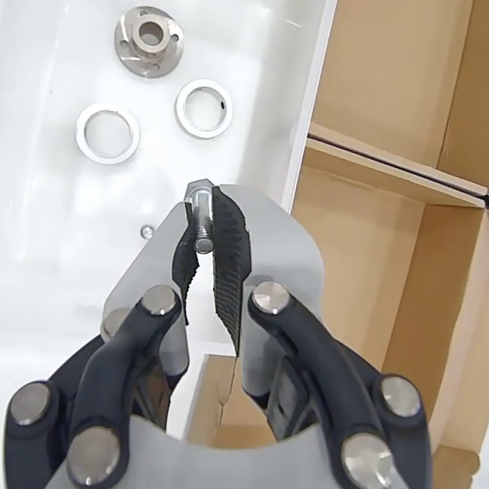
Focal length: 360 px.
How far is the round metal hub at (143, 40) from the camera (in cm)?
27.4
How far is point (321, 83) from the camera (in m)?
0.348
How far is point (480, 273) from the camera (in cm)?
36.6
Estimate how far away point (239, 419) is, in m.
0.357
